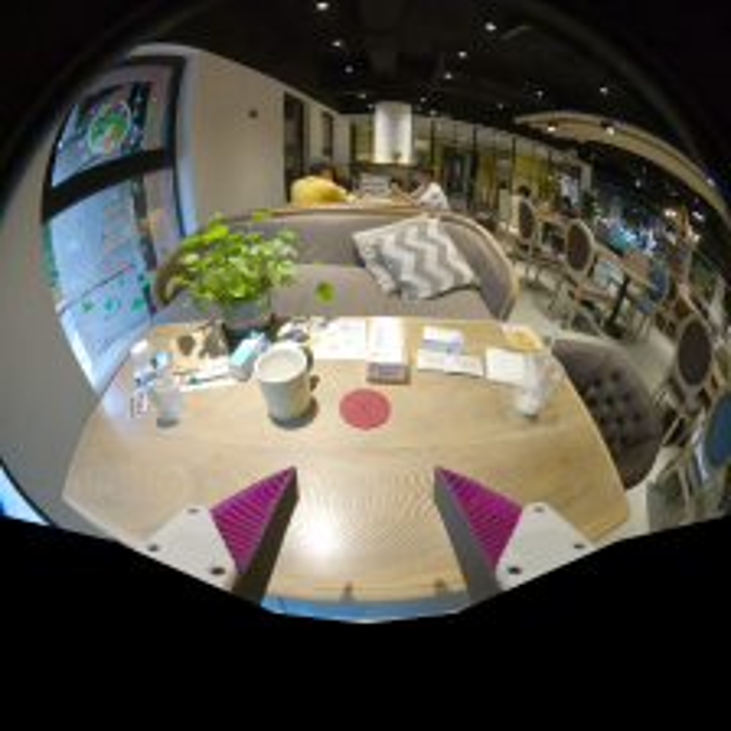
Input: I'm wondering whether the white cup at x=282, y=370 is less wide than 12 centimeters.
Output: yes
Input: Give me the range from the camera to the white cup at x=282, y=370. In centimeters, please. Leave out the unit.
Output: 47.9
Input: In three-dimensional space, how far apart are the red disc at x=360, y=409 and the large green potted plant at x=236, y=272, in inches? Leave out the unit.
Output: 14.5
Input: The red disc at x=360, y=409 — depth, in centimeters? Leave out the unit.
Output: 49.5
